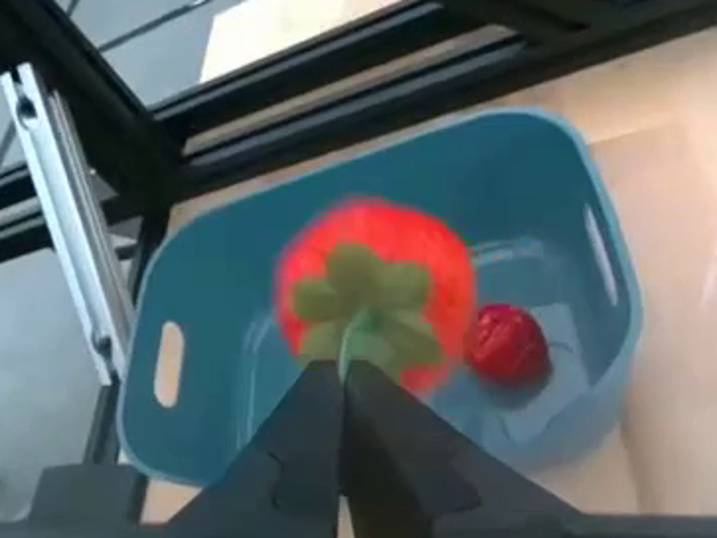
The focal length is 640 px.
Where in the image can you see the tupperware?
(585,208)

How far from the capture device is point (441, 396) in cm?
22.6

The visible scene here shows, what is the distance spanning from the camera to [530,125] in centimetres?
20.4

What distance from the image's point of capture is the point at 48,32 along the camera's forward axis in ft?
0.885

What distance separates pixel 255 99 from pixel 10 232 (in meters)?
0.175

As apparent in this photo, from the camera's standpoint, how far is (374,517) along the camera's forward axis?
81mm

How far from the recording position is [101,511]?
0.246 m

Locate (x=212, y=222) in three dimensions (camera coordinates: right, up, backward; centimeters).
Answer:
(-5.7, 1.8, -24.3)

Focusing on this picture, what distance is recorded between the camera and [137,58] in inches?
97.10

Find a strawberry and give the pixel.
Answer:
[378,287]

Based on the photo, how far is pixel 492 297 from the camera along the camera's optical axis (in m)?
0.239

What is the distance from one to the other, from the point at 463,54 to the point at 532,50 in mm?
31

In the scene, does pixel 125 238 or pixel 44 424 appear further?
pixel 44 424

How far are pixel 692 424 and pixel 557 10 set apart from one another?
164mm

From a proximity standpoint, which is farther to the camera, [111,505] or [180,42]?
[180,42]

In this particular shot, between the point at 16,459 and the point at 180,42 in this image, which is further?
the point at 180,42

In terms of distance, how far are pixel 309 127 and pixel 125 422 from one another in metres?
0.175

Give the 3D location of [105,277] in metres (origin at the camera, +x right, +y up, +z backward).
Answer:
(-0.119, -0.004, -0.290)

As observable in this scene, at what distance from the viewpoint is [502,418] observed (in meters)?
0.213
